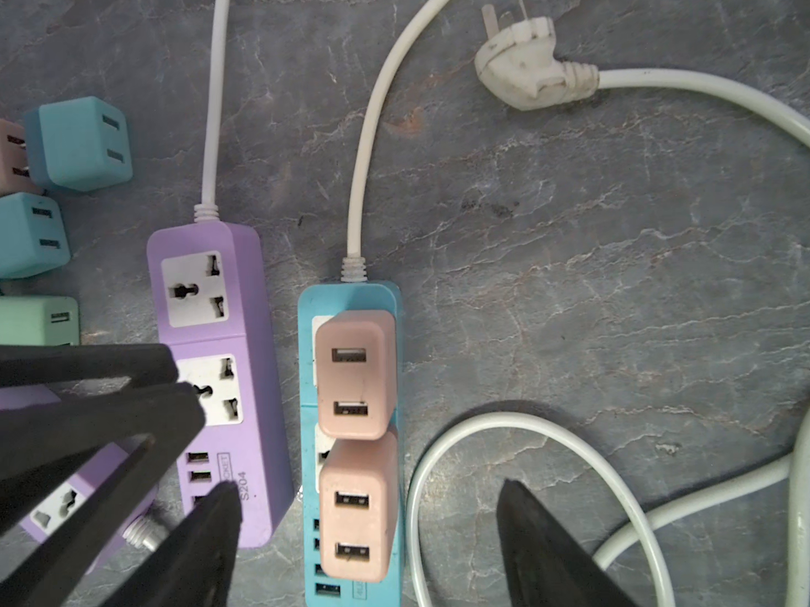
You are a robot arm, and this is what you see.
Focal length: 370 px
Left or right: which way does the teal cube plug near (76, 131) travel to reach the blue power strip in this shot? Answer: Right.
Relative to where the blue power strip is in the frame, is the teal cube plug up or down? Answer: Up.
